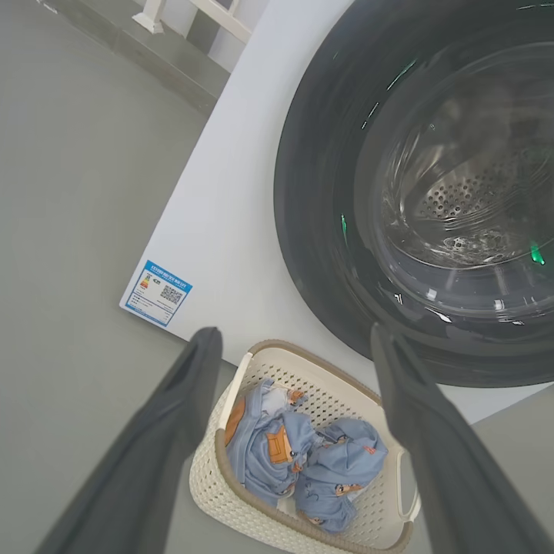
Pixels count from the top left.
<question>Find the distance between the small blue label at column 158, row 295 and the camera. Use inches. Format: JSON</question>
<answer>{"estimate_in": 20.3}</answer>
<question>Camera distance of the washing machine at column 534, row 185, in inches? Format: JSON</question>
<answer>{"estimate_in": 16.3}</answer>
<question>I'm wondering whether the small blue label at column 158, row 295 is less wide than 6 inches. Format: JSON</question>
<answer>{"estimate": true}</answer>
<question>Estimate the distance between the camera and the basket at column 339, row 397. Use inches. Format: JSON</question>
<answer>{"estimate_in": 23.0}</answer>
